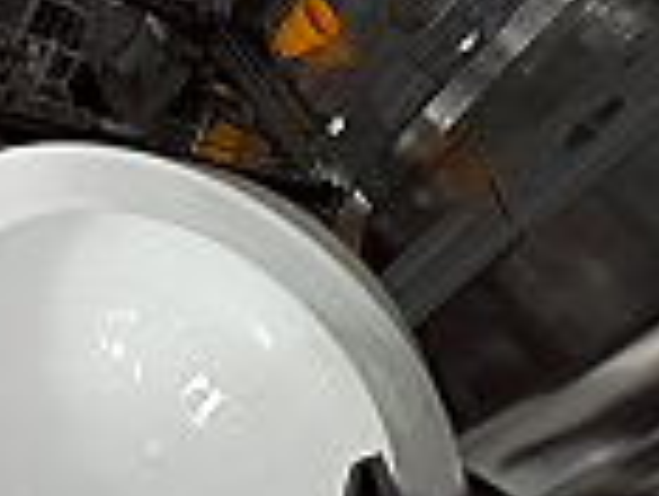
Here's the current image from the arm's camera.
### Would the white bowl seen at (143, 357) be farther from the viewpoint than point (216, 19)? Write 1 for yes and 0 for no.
0

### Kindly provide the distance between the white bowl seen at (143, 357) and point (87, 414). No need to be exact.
I get 3 cm.

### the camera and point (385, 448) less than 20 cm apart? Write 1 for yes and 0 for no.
1

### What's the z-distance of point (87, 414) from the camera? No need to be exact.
Roughly 18 cm from the viewpoint.

